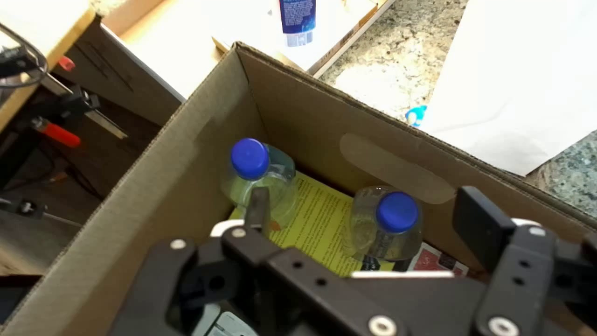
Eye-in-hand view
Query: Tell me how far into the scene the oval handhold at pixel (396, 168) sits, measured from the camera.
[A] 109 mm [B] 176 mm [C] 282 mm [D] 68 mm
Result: [C]
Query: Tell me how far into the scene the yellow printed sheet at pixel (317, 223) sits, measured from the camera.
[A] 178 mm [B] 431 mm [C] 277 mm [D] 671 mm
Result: [B]
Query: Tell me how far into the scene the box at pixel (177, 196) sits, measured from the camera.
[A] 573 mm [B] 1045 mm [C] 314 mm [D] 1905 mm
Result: [C]
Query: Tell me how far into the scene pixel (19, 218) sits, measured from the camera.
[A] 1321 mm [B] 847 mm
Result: [A]
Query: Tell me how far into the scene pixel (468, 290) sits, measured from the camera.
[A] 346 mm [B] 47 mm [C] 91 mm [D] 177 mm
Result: [C]
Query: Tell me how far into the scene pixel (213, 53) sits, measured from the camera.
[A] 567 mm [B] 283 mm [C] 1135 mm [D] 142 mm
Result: [A]
